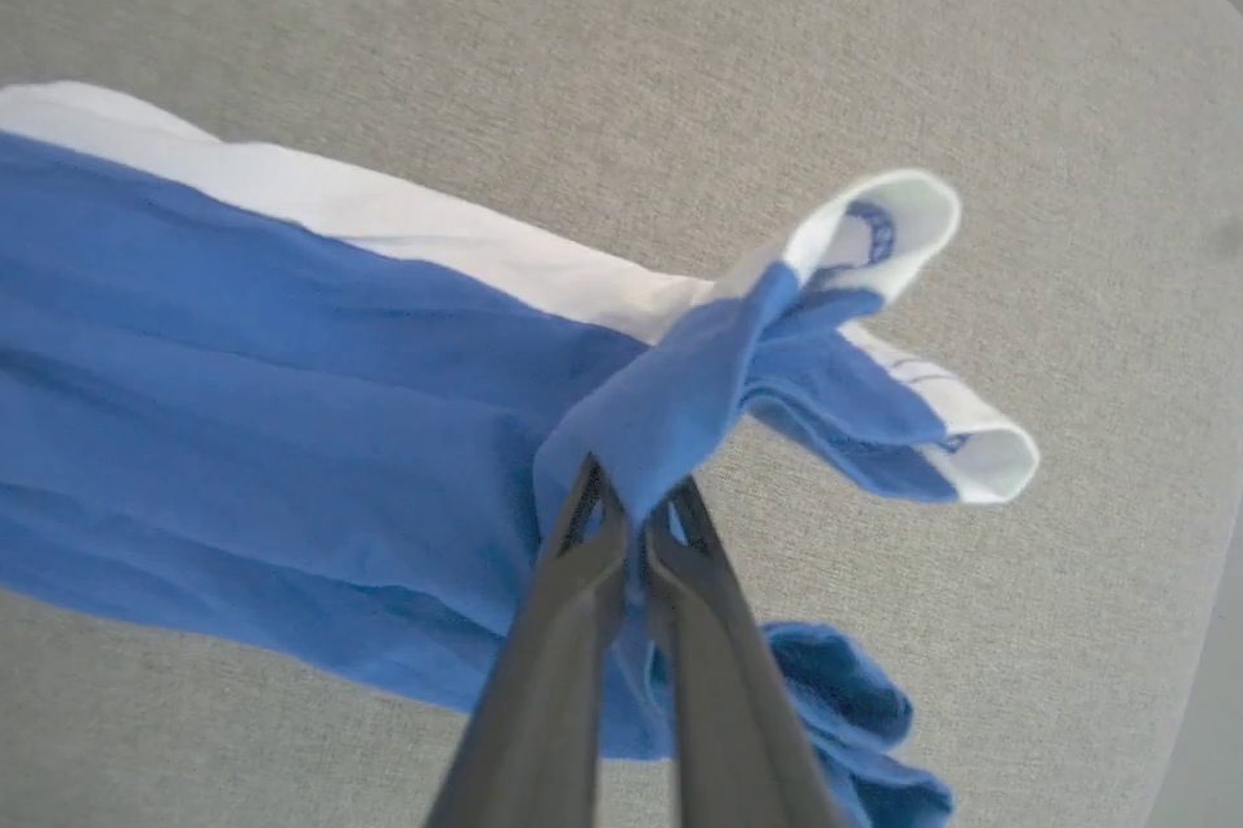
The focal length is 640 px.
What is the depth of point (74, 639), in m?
0.178
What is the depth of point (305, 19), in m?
0.186
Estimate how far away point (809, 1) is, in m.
0.229
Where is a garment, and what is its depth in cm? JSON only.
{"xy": [213, 385], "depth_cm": 15.9}
